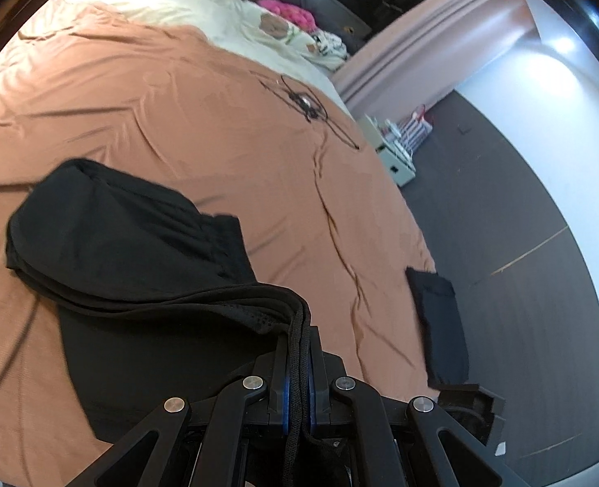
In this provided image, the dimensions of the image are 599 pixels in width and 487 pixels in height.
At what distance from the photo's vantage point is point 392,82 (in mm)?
1291

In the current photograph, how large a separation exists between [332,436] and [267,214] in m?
0.302

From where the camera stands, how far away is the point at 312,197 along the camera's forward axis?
17.28 inches

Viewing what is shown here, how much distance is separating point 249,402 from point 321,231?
0.347 meters

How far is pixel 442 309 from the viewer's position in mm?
516

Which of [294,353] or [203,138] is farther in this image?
[203,138]

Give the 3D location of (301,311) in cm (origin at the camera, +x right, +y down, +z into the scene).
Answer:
(0.1, 3.0, 11.0)

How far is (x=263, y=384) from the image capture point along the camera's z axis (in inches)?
2.74

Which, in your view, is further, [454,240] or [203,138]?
[454,240]

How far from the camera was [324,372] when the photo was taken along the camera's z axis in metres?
0.076

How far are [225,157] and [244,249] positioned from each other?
17.1 centimetres

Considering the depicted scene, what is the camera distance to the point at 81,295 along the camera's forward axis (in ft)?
0.435

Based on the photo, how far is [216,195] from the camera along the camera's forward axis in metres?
0.297

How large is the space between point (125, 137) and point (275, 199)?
23.6 centimetres

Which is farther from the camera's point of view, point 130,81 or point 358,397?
point 130,81

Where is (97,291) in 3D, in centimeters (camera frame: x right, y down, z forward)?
(-14.8, 3.2, 14.0)

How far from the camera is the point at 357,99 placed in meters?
1.389

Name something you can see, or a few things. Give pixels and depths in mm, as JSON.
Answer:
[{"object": "brown bedspread", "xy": [170, 117], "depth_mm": 319}]
